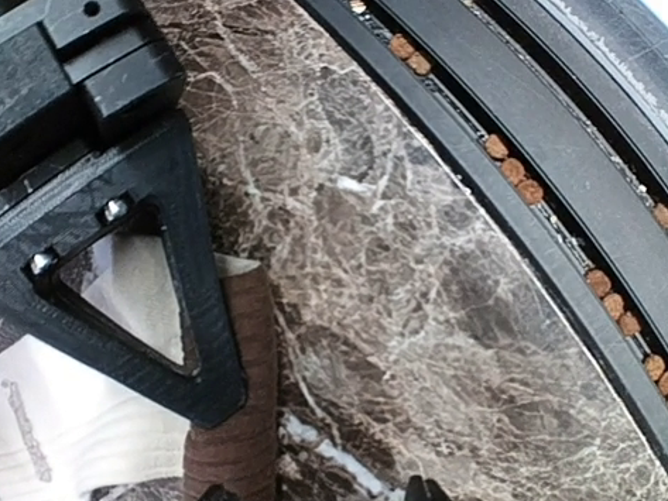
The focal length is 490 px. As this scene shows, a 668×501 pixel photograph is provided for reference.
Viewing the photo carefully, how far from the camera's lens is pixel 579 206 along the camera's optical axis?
12.9cm

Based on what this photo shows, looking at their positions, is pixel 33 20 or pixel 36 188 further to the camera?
pixel 36 188

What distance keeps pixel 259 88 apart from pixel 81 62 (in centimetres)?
8.5

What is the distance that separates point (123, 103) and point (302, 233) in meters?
0.077

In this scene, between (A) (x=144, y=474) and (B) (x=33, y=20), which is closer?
(B) (x=33, y=20)

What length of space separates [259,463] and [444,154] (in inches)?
4.16

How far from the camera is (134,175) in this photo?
98 millimetres

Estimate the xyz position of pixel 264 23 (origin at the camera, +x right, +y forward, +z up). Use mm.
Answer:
(-24, 156, 80)

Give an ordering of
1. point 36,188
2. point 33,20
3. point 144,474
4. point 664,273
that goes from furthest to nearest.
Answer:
point 144,474 > point 664,273 > point 36,188 > point 33,20

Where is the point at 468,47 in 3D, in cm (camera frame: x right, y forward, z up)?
(4.3, 13.9, 6.3)

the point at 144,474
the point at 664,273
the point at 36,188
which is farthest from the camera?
the point at 144,474

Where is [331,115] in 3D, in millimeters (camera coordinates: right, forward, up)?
(-1, 148, 42)

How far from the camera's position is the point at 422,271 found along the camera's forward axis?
5.47 inches

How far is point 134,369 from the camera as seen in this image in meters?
0.109

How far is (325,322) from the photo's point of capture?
0.474 ft

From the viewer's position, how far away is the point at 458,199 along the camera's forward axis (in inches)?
5.43

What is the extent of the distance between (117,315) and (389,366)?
0.086m

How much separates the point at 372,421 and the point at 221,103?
0.376 ft

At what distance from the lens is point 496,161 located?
142mm

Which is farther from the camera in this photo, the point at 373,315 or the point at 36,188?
the point at 373,315

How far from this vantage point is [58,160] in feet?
0.297

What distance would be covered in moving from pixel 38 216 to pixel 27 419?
5.02 inches

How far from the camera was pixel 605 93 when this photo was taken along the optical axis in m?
0.128
